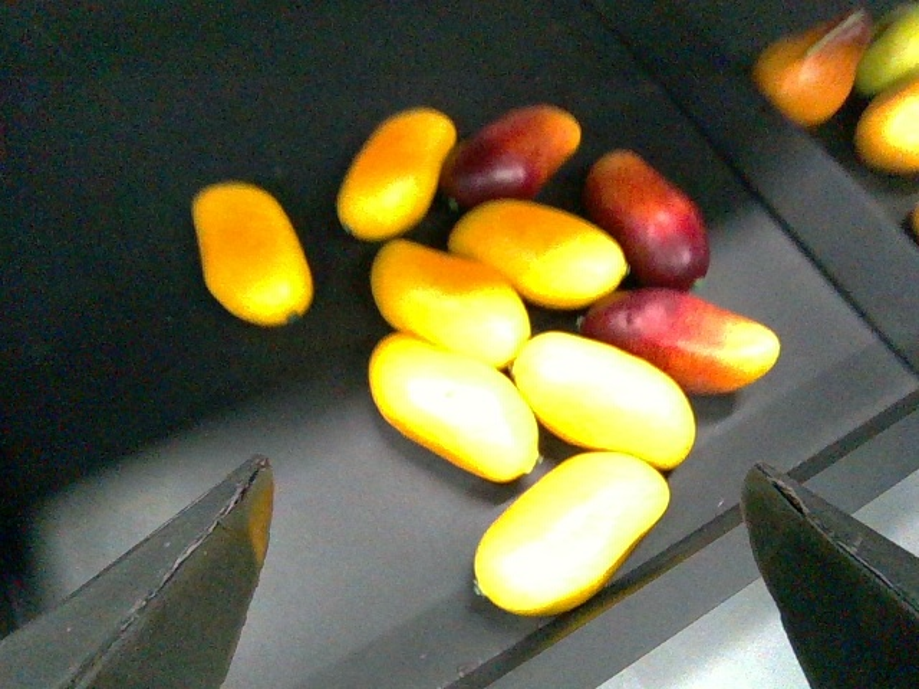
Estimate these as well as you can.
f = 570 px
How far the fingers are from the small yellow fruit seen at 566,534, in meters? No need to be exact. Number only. 0.22
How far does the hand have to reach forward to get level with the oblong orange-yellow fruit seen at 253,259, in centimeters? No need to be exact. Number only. 27
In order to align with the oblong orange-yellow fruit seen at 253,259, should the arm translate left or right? left
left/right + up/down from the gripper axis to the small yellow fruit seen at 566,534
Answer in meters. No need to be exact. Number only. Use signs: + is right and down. 0.05, 0.16
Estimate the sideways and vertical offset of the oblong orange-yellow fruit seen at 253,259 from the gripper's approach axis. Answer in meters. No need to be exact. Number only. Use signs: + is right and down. -0.14, 0.06
